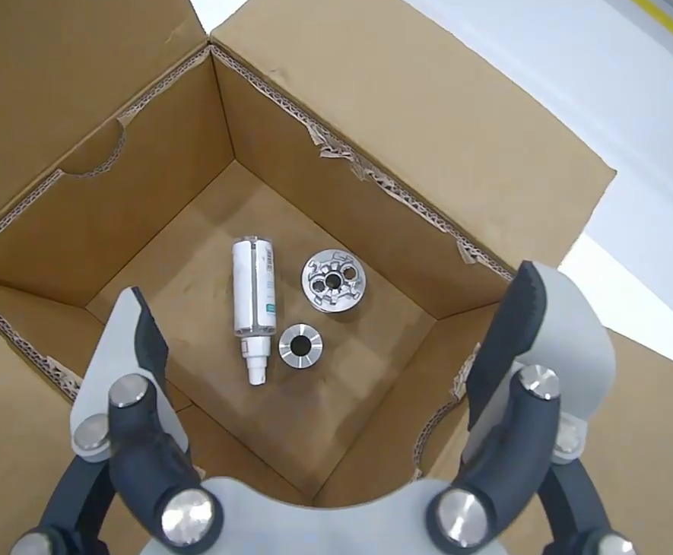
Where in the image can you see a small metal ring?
(302, 347)

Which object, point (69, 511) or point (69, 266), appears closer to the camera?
point (69, 511)

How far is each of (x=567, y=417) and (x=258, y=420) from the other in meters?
0.324

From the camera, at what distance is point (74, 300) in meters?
0.338

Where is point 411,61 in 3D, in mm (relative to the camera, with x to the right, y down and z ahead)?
(56, -165, 270)

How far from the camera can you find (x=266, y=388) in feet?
1.206

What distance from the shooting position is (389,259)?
35.9 cm

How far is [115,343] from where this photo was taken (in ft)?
0.313

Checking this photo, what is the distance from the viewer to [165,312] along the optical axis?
0.370 meters

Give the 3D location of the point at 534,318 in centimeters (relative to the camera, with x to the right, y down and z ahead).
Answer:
(4.3, 1.0, 8.1)

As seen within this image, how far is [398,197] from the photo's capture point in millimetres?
266

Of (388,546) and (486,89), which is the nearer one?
(388,546)

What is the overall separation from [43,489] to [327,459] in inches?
9.01

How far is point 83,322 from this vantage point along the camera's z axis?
317 mm

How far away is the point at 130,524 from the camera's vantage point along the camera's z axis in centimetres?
19.1

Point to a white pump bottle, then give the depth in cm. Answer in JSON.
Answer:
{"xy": [255, 297], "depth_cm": 35.2}

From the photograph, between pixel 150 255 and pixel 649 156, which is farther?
pixel 649 156

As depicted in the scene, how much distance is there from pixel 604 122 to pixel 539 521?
158.4 cm

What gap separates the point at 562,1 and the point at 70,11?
1.933 meters
